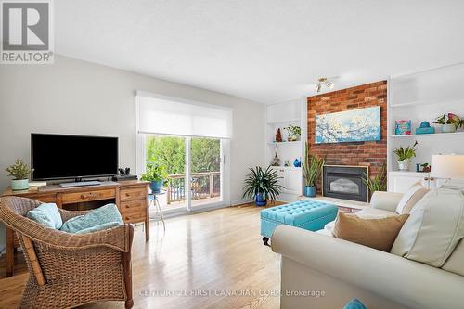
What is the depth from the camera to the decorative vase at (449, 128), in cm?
344.9
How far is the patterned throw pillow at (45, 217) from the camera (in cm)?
174.0
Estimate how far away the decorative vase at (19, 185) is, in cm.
237.7
